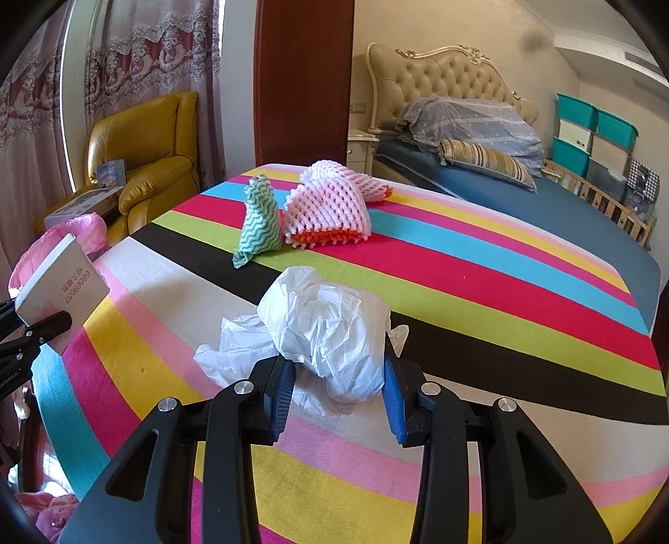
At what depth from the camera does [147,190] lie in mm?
748

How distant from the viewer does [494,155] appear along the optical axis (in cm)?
105.6

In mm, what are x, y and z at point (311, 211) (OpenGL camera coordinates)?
(-25, 65, -254)

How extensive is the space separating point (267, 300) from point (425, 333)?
0.12 meters

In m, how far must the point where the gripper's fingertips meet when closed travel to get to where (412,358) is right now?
0.07

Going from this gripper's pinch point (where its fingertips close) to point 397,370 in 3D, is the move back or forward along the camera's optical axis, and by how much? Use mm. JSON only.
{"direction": "back", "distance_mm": 40}

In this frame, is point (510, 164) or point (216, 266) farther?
point (510, 164)

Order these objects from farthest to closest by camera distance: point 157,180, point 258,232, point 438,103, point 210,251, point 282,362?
point 438,103 > point 157,180 > point 210,251 > point 258,232 > point 282,362

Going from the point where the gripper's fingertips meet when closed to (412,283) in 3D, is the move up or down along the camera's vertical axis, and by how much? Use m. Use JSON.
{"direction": "up", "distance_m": 0.030}

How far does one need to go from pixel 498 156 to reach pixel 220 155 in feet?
5.51

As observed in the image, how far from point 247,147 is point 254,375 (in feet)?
5.18

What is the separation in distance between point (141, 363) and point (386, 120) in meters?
2.02

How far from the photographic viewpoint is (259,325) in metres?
0.13

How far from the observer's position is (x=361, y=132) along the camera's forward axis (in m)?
1.62

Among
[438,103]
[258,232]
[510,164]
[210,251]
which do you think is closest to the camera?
[258,232]

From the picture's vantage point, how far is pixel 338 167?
31.4cm

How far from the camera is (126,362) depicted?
14.6 centimetres

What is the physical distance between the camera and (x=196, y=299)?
20.4cm

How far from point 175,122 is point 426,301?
63.10 inches

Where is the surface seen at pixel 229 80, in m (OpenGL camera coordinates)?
(-0.609, 1.123, -1.065)

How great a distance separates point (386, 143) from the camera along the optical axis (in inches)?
62.92

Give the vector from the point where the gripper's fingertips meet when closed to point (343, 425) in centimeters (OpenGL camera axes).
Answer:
(0.3, -4.9, -0.2)

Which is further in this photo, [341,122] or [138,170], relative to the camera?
[138,170]

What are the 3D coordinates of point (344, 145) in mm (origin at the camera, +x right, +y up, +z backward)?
(25, 391, -701)

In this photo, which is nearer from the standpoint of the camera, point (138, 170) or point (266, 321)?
point (266, 321)

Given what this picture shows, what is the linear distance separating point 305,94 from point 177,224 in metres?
0.51

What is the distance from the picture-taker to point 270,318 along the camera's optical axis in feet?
0.37
